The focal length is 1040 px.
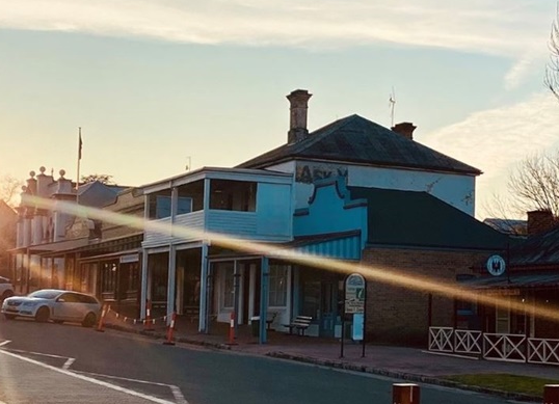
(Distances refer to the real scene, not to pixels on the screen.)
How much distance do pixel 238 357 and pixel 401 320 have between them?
1040cm

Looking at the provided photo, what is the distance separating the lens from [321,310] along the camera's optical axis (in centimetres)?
3691

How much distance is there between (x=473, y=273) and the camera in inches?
1412

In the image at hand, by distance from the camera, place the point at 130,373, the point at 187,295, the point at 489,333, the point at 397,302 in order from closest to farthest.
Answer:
the point at 130,373 < the point at 489,333 < the point at 397,302 < the point at 187,295

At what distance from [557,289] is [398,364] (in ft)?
22.8

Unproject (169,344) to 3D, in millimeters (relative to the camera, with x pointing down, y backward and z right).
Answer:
(4114, -29956, -3169)

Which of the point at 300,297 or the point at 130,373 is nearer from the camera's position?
the point at 130,373

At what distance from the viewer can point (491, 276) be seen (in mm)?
33233

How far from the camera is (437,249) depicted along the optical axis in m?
36.8

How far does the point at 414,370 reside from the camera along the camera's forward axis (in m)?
23.3

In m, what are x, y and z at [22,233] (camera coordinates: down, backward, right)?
(2.23, -73.97, -18.42)

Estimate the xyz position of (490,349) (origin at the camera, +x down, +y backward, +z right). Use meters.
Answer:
(4.15, -29.50, 5.92)

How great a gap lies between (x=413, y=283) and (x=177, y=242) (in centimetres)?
996

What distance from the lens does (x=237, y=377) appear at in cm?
2013

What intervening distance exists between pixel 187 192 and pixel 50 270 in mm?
29424

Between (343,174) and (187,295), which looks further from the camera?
(187,295)

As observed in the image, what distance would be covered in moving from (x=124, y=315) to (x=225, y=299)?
6.03 meters

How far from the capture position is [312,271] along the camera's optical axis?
1487 inches

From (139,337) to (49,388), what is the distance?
17552 mm

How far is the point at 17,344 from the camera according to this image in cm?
2621

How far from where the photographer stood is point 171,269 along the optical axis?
38.4 meters

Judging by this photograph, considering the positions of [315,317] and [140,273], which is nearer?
[315,317]

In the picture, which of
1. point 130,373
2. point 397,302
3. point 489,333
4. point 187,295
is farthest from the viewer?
point 187,295
